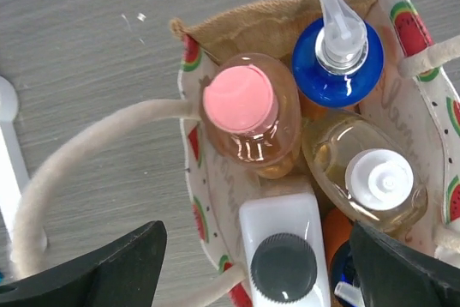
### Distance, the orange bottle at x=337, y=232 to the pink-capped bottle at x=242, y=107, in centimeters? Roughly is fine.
14 cm.

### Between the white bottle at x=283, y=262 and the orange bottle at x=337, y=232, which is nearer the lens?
The white bottle.

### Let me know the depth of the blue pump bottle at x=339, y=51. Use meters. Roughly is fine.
0.17 m.

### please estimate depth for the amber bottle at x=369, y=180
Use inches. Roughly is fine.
6 in.

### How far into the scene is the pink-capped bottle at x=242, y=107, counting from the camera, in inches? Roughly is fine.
6 in.

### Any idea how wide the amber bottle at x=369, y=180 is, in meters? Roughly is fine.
0.05 m.

